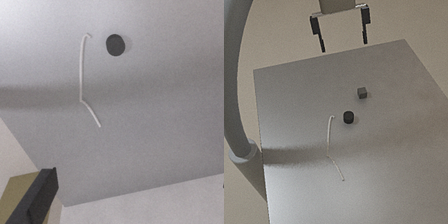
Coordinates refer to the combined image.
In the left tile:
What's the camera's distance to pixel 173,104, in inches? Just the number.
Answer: 18.3
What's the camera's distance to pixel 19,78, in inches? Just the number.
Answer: 15.4
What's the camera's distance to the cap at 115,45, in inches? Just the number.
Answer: 13.3
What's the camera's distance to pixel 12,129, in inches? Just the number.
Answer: 18.5
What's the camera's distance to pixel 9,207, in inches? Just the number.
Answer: 53.0
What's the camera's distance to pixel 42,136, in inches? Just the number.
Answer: 19.4
